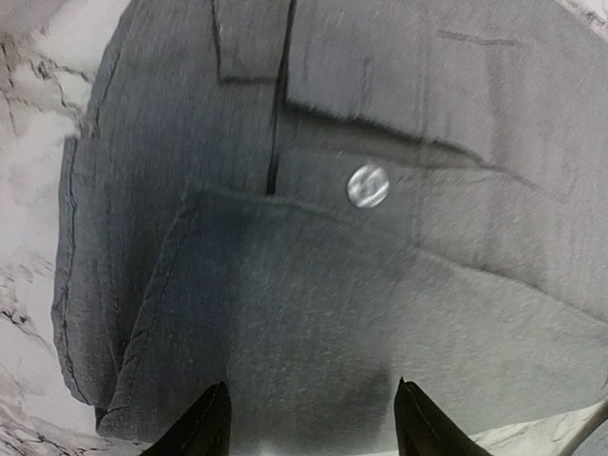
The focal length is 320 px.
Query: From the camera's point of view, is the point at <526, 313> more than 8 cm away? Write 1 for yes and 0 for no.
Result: 1
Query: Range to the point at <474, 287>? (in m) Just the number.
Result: 0.118
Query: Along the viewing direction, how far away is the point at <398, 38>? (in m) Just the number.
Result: 0.107
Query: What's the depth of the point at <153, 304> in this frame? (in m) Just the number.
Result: 0.100
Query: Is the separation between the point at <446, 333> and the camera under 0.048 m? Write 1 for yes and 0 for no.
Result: 0
